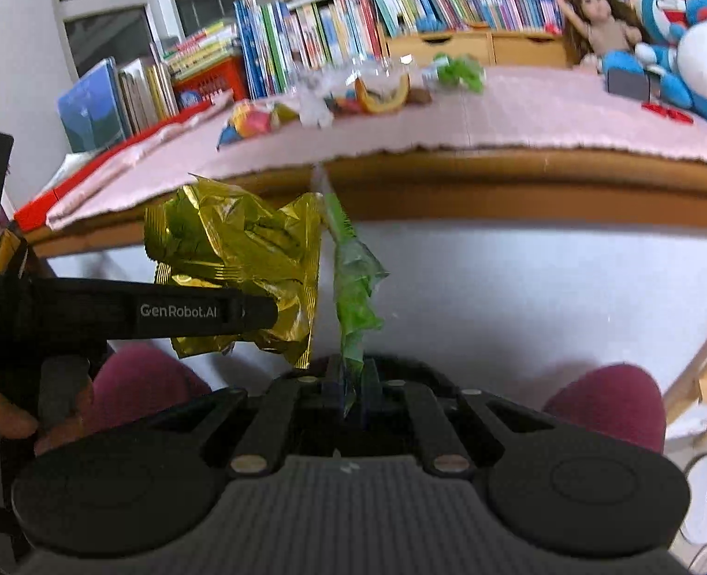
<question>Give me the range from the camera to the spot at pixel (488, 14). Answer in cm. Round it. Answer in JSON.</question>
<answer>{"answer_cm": 56}</answer>
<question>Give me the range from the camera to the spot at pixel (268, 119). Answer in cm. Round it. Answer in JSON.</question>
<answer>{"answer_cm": 35}</answer>
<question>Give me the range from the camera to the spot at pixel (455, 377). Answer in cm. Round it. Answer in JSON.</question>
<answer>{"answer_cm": 45}</answer>
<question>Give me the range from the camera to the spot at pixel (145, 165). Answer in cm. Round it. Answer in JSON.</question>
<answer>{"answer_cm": 45}</answer>
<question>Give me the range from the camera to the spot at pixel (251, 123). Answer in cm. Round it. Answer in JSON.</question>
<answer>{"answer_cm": 35}</answer>
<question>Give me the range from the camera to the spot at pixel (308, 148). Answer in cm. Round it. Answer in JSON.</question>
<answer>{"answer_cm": 28}</answer>
